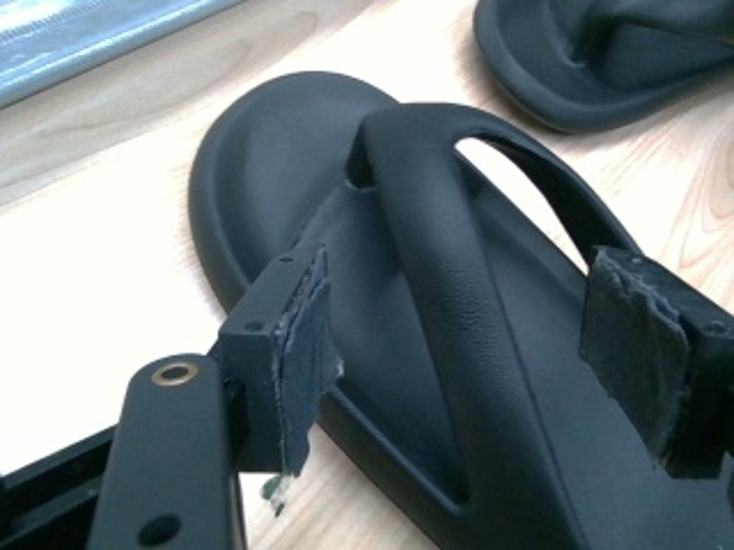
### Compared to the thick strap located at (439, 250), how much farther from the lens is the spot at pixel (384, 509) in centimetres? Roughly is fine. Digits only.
2

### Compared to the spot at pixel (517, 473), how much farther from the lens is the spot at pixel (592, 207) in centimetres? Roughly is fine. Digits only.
4

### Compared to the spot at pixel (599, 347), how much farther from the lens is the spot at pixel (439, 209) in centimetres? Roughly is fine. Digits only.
4

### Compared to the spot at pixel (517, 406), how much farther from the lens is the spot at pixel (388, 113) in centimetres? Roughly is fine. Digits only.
3

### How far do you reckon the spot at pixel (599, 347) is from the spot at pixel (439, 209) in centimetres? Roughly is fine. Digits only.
6

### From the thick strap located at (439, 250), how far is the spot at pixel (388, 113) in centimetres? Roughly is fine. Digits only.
5

